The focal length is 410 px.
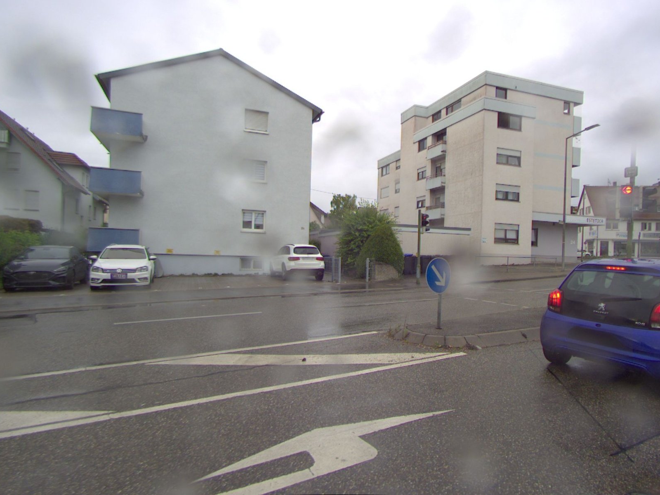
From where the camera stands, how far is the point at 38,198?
3270cm

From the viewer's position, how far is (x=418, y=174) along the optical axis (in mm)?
41512

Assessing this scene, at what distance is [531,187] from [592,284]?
113 ft

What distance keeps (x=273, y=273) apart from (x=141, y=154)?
8.62 meters

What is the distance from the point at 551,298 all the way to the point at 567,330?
0.40 meters

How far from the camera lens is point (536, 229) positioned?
3554 cm

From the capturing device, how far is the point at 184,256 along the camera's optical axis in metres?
21.2

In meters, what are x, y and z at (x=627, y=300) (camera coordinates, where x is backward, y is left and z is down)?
(-4.51, -3.37, 0.58)

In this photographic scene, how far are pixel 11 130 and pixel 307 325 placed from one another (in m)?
29.5

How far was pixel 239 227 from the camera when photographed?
22.1 metres

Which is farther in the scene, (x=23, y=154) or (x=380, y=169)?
(x=380, y=169)

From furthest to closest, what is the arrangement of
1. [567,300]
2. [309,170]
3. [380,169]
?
[380,169], [309,170], [567,300]

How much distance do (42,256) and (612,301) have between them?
14.6m

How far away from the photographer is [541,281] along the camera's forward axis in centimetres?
526

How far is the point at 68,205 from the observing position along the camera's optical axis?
117 feet

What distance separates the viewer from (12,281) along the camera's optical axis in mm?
12380

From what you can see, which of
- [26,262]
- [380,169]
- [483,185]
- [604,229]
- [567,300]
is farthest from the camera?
[604,229]

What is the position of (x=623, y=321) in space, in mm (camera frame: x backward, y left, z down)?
(-4420, -3272, 794)

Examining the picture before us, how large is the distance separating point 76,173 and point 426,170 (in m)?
32.9

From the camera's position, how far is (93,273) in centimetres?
1284

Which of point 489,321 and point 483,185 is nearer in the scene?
point 489,321

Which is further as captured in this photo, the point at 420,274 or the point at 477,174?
the point at 477,174

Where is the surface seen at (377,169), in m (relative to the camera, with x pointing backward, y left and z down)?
(-54.25, -6.39, -10.03)
